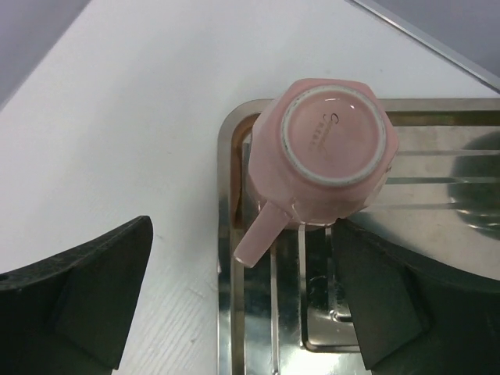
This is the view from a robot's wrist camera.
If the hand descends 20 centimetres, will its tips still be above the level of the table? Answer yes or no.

No

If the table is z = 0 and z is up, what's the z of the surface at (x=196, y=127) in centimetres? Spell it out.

Zero centimetres

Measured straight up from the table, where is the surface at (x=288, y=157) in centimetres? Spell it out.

Eleven centimetres

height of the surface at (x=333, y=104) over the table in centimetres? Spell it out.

Eleven centimetres

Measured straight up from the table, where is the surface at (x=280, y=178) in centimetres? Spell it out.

Eleven centimetres

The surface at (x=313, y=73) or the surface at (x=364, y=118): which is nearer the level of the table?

The surface at (x=313, y=73)

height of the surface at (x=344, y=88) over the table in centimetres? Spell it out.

Eleven centimetres

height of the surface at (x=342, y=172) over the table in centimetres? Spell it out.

Eleven centimetres

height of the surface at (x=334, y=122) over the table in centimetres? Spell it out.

Eleven centimetres

